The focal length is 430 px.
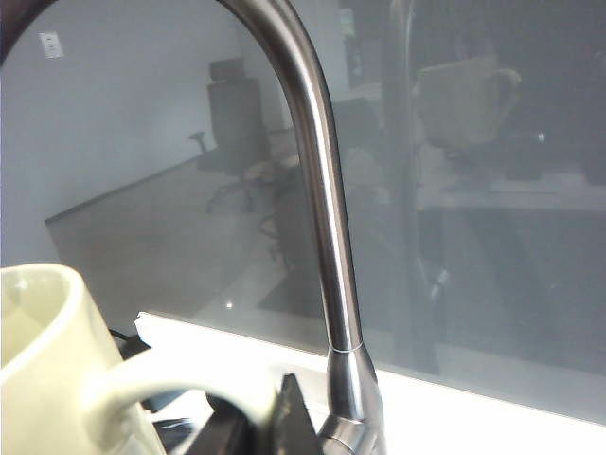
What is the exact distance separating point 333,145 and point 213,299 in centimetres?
28.0

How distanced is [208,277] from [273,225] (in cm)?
11.9

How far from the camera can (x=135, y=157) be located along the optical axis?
0.439 meters

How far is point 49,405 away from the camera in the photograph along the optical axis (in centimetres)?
7.2

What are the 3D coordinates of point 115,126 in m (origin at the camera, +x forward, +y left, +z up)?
(0.433, 0.193, 0.100)

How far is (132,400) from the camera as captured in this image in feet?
0.263

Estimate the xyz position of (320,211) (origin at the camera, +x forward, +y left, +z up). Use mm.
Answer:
(265, -7, 9)

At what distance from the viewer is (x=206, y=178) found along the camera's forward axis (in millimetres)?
402

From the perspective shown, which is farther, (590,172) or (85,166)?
(85,166)

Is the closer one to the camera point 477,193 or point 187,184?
point 477,193

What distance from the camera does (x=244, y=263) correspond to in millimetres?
426

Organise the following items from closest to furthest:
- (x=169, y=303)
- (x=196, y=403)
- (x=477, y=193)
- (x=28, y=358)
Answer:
(x=28, y=358), (x=477, y=193), (x=196, y=403), (x=169, y=303)

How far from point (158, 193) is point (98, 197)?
4.03 inches

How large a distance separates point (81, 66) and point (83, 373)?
0.426 metres

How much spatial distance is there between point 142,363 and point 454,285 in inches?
11.21

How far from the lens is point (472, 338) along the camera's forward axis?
0.338 m

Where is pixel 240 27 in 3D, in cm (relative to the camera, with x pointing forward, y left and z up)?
(32.1, 5.1, 14.7)

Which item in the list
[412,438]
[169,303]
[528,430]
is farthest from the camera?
[169,303]

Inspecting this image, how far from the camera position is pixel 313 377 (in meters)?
0.413

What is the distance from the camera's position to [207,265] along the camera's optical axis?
45.4 cm

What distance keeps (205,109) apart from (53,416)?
327mm

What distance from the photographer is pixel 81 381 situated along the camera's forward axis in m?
0.079

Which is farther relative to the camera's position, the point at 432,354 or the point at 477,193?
the point at 432,354
